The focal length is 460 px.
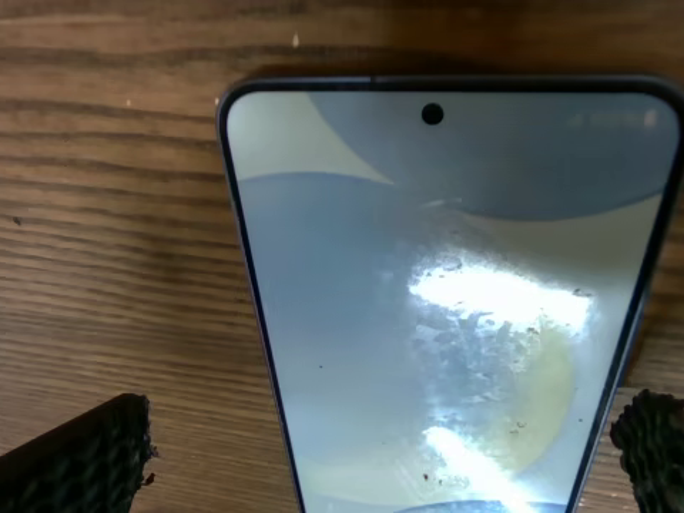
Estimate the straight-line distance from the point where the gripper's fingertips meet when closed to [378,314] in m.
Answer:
0.022

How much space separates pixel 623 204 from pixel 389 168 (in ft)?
0.130

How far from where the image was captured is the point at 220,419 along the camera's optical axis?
0.464 ft

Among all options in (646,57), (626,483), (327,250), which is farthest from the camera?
(626,483)

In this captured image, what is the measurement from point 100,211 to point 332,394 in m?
0.069

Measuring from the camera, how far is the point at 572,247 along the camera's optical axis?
8.0cm

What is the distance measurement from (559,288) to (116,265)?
10.2 cm

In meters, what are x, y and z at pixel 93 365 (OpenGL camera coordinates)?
(-0.074, -0.033, -0.143)

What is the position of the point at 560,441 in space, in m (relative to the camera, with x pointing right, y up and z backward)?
(0.051, -0.043, -0.104)

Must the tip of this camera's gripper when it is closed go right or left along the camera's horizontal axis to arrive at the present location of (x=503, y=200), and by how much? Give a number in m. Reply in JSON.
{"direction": "right", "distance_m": 0.023}

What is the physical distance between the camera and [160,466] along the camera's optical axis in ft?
0.541

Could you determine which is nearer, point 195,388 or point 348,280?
point 348,280

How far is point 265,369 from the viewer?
0.125m

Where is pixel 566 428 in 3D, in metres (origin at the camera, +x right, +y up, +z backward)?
(0.051, -0.039, -0.101)

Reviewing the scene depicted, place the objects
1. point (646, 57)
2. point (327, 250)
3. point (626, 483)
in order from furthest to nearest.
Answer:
point (626, 483) > point (327, 250) > point (646, 57)

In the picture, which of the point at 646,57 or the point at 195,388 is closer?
the point at 646,57

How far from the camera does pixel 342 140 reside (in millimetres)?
80

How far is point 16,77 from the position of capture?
0.097 metres

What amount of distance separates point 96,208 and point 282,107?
0.188ft

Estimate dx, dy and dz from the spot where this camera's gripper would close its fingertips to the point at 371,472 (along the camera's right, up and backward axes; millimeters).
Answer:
(3, -25, -31)

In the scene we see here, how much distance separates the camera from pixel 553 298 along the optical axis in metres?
0.085

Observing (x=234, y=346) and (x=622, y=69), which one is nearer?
(x=622, y=69)

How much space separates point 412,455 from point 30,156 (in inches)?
4.52

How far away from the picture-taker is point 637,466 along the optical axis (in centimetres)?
8.5

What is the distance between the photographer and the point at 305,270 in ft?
0.315

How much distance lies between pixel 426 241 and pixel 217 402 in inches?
3.40

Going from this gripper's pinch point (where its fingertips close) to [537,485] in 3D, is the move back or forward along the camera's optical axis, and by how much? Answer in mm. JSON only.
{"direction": "forward", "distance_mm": 18}
